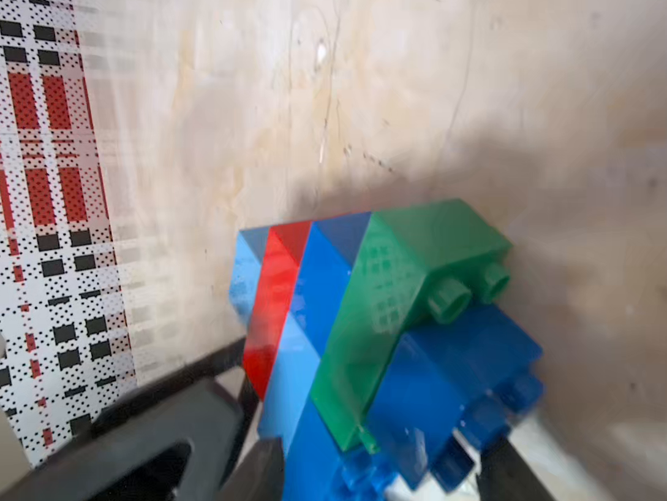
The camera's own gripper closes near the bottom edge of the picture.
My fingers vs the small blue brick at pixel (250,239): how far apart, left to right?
1.9 inches to the left
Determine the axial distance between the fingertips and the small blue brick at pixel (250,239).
around 2.9 inches
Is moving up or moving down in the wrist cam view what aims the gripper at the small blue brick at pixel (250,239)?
up
